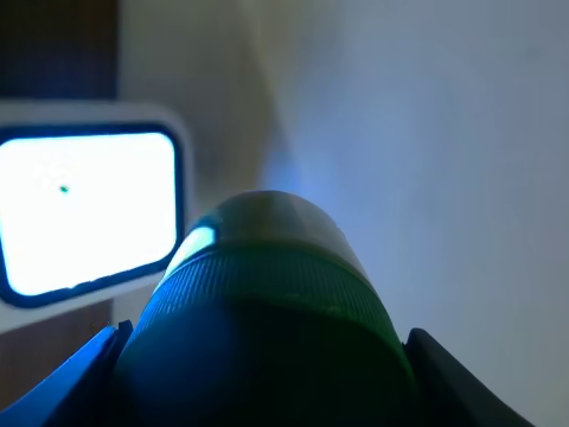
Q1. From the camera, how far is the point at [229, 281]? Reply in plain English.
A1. The estimated depth of the point at [229, 281] from the camera is 0.067 metres.

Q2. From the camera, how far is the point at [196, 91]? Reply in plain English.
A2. The estimated depth of the point at [196, 91] from the camera is 0.233 metres.

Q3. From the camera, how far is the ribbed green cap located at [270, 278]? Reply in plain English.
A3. The estimated depth of the ribbed green cap located at [270, 278] from the camera is 0.069 metres.

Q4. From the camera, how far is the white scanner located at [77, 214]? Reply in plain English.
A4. The estimated depth of the white scanner located at [77, 214] from the camera is 0.157 metres.

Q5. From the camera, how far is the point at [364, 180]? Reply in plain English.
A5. The estimated depth of the point at [364, 180] from the camera is 0.200 metres.

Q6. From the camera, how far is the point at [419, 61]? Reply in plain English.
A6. The estimated depth of the point at [419, 61] from the camera is 0.184 metres.

